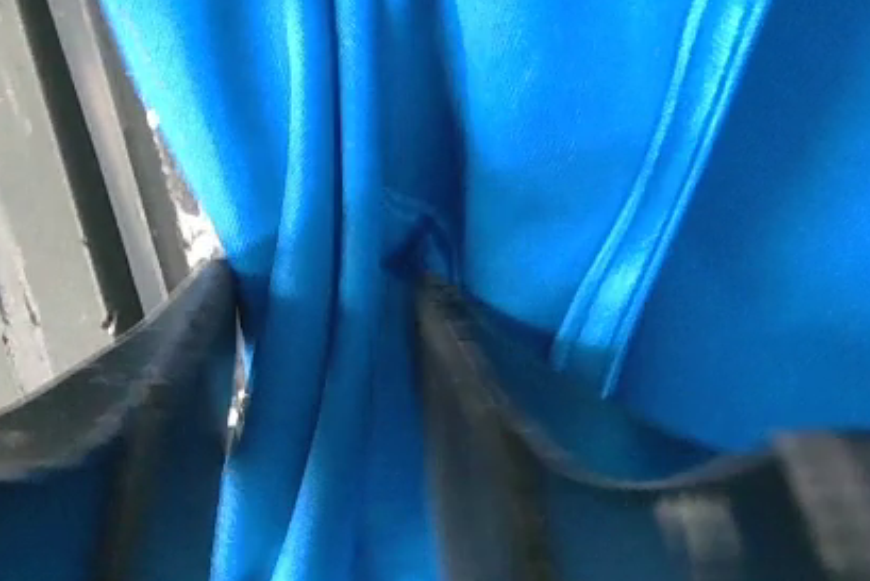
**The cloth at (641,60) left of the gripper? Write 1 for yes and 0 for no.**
0

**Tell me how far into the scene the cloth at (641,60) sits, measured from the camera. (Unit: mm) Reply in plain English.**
Approximately 105 mm.

